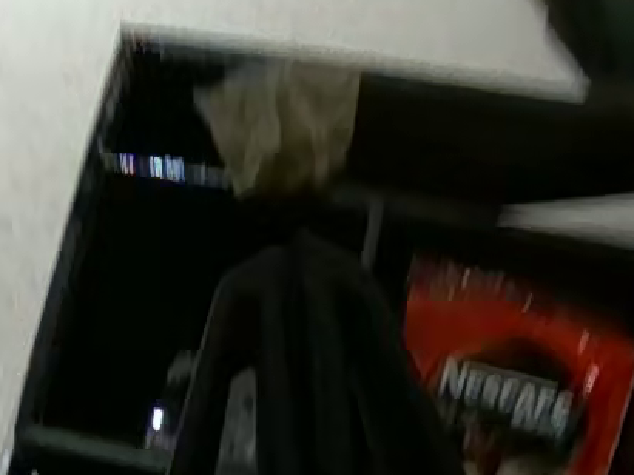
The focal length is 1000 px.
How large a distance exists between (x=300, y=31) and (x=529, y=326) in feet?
0.58

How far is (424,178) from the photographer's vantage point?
0.955 feet

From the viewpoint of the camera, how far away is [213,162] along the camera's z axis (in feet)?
0.91

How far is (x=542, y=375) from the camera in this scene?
0.28m

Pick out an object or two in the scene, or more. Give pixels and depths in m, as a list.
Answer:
- red sachet (525, 398): 0.275 m

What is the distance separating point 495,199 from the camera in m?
0.29

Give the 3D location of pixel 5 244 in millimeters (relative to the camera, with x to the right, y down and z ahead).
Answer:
(-113, 3, 348)

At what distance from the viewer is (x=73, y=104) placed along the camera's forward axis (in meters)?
0.38

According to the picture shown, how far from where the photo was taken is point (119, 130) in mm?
276

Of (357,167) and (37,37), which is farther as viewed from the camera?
(37,37)

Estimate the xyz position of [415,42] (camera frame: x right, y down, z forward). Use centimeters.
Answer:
(3.7, -7.6, 40.5)

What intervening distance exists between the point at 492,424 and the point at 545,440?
0.047ft

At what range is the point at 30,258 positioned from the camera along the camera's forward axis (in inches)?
13.59

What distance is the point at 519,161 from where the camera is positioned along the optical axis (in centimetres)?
28.4

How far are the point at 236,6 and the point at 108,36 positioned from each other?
54mm

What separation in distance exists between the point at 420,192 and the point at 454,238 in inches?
0.95
